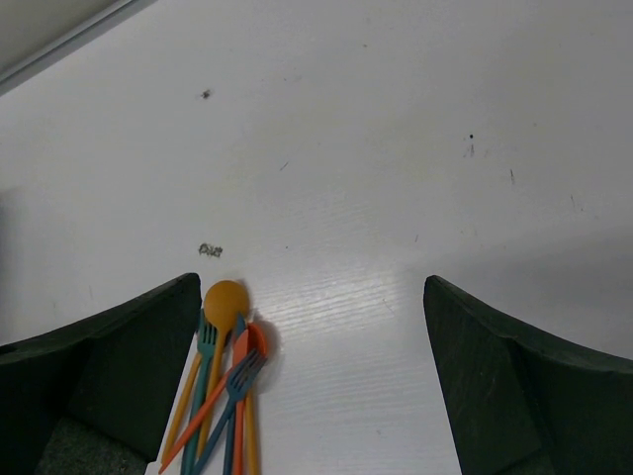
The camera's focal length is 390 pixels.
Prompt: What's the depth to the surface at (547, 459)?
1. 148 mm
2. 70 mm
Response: 2

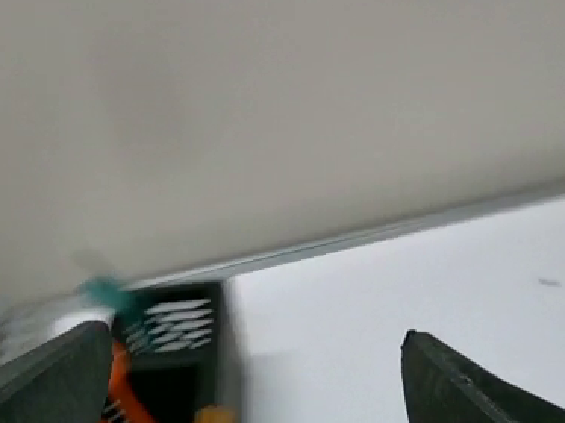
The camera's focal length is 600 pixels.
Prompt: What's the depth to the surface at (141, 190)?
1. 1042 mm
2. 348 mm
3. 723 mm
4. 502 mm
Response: 3

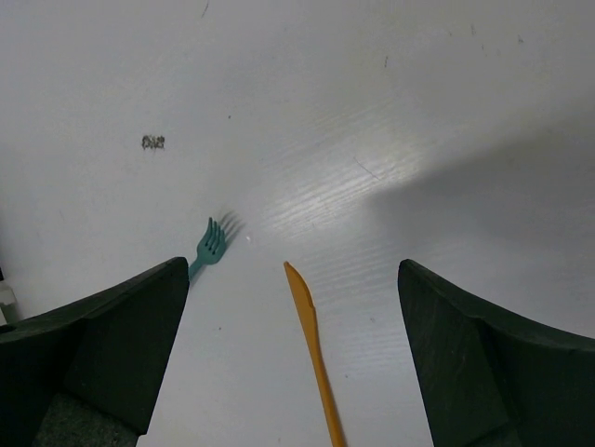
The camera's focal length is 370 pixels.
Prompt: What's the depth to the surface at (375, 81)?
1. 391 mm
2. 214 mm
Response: 2

